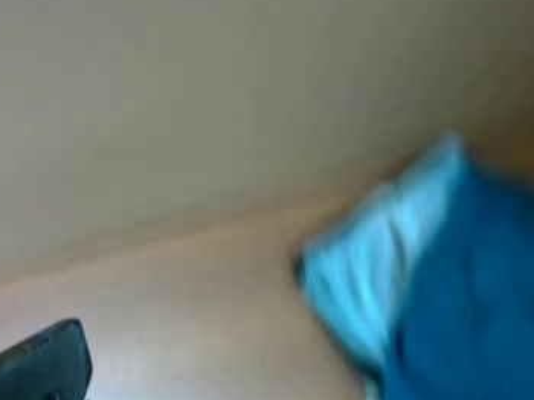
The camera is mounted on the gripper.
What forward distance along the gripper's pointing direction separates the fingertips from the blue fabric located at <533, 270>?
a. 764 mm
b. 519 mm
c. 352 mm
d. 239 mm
d
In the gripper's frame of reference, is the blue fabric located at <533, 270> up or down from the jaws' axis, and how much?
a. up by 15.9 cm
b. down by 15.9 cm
b
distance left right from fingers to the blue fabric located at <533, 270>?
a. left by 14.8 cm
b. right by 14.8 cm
b
